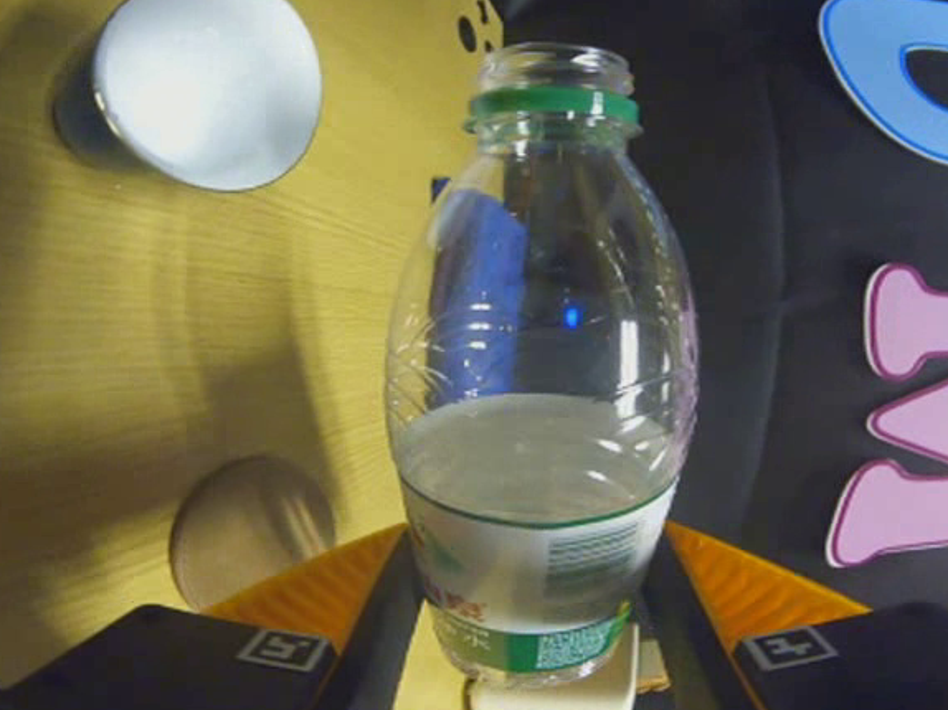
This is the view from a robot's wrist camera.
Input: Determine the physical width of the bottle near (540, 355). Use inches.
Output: Approx. 2.4 inches
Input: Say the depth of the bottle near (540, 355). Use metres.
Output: Approx. 0.090 metres
